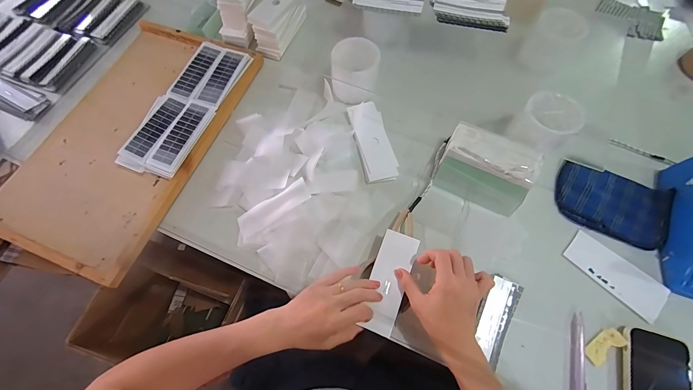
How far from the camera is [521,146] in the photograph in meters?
0.50

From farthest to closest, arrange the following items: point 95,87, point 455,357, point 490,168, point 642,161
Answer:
point 95,87 → point 642,161 → point 490,168 → point 455,357

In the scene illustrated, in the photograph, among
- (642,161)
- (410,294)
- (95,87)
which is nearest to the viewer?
(410,294)

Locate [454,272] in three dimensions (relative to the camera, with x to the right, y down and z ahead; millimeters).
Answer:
(141, 101, 398)

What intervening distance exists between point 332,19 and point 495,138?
506 millimetres

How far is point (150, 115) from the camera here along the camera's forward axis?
22.60 inches

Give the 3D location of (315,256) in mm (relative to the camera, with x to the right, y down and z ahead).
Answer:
(-49, 99, 490)

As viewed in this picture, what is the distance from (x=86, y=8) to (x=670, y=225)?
1271 millimetres

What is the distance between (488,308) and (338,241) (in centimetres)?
24.8

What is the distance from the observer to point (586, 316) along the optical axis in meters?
0.45

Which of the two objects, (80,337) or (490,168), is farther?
(80,337)

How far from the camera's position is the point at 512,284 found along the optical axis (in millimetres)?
464

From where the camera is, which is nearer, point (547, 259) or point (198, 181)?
point (547, 259)

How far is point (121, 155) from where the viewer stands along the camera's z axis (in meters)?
0.54

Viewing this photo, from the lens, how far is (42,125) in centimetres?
61.2

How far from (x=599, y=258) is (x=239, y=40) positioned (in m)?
0.80

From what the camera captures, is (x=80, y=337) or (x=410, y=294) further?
(x=80, y=337)

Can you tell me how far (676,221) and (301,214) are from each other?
0.59m

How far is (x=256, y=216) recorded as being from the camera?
0.51 metres

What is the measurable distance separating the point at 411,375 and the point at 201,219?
17.48 inches

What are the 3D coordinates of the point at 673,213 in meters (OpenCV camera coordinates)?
(0.525, 0.030, 0.490)

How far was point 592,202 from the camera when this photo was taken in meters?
0.52

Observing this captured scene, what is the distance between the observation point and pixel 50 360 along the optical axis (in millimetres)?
1350
